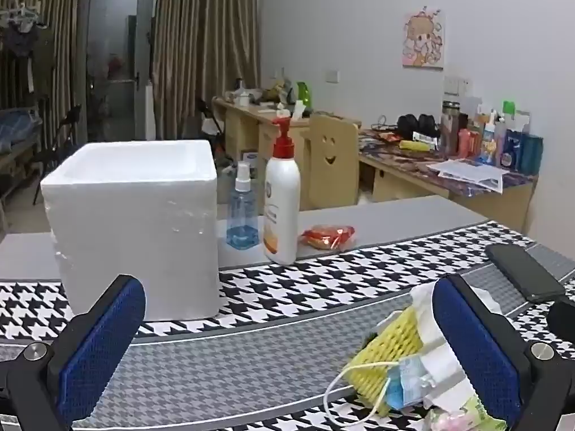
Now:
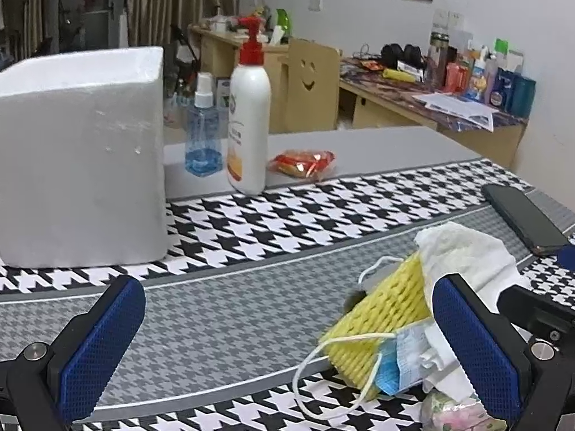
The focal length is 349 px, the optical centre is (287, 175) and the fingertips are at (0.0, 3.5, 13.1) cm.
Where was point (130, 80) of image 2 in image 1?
[196, 178]
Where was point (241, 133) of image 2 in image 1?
[276, 214]
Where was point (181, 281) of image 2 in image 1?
[232, 333]
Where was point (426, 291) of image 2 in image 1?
[420, 331]
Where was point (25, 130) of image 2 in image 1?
[108, 211]
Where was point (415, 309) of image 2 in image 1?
[414, 345]
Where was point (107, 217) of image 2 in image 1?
[172, 282]
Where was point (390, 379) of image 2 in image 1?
[397, 398]
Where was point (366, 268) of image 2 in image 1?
[380, 320]
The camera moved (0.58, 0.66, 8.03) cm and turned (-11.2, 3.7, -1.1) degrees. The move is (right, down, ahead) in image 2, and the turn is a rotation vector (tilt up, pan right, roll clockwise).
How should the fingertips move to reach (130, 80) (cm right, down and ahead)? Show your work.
In image 1: (196, 178)
Lens distortion: too large to triangulate
Estimated depth ≈ 21.0 cm
Right of the camera ≈ -10.5 cm
Down from the camera ≈ -6.3 cm
From the fingertips = (right, down, depth) - fingertips = (-10.5, -6.3, 21.0) - (0.0, 3.5, 13.1) = (-10.5, -9.8, 7.9) cm
Would closing now pinch that exact spot? no
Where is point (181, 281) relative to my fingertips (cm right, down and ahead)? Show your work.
In image 1: (232, 333)
Lens distortion: noticeable, but triangulation still works here
Corrected for the turn = (232, 333) rotated by (11.2, -3.7, 1.1) degrees = (211, 257)
Shift in x = 211 - 181 = 30 px
Pixels from centre = 211 - 287 = -76 px
Depth = (focal length · move right - pixels from centre · move ahead) / shift = (349 · 0.58 - (-76) · 8.03) / 30 = (202.42 - (-610.28)) / 30 = 812.7 / 30 = 27.1 cm
Right of the camera ≈ -8.8 cm
Down from the camera ≈ 8.8 cm
From the fingertips = (right, down, depth) - fingertips = (-8.8, 8.8, 27.1) - (0.0, 3.5, 13.1) = (-8.8, 5.3, 14.0) cm
Would closing now pinch that exact spot? no
